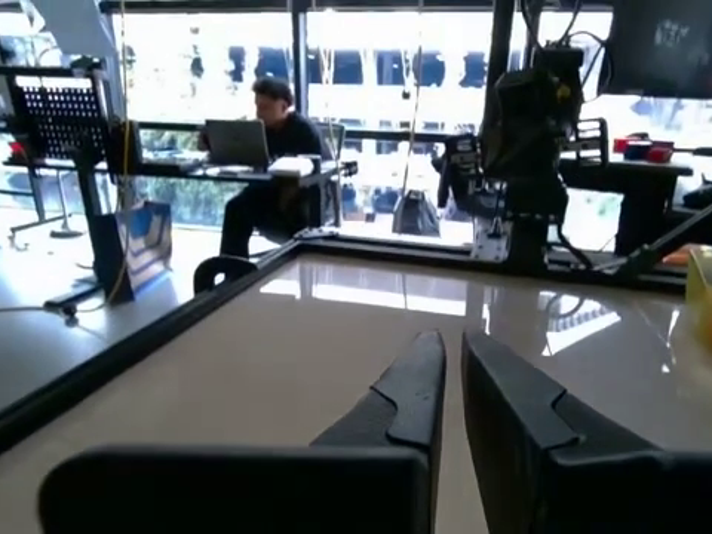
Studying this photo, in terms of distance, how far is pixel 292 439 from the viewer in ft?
1.222

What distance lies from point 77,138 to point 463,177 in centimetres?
239.6

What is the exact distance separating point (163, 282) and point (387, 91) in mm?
1981

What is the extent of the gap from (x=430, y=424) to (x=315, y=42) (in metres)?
3.630

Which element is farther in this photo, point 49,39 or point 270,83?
point 49,39

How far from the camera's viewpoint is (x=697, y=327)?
1.686 ft

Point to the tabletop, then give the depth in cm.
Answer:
[361, 321], 57.1 cm

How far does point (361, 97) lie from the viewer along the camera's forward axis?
10.919 feet

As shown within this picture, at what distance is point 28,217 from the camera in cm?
399.0

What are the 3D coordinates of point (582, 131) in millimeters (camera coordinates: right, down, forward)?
(248, -149, 506)

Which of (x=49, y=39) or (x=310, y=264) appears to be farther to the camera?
(x=49, y=39)

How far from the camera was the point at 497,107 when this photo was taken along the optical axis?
534 millimetres

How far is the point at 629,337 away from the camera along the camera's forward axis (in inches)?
20.65

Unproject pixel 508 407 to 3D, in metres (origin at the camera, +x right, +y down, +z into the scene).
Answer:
(0.022, 0.020, 0.068)

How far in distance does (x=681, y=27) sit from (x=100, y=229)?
303.3 cm

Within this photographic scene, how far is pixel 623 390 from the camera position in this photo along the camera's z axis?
0.425 meters

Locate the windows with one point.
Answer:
(361,67)

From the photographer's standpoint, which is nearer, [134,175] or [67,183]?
[134,175]

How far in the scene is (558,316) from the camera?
578 millimetres
